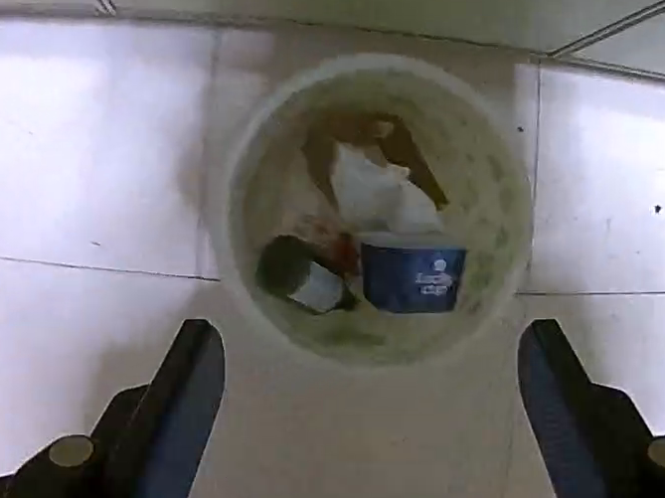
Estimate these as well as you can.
The dark bottle, as compared with the blue paper cup, is found further to the left in the image.
If the dark bottle were picked up and set down at the white round bin located at [467, 151], it would have traveled across the image to the right.
the on-screen vertical direction for getting the white round bin located at [467, 151] to the blue paper cup is down
Sliding the white round bin located at [467, 151] over to the dark bottle would move it in the image in this vertical direction: down.
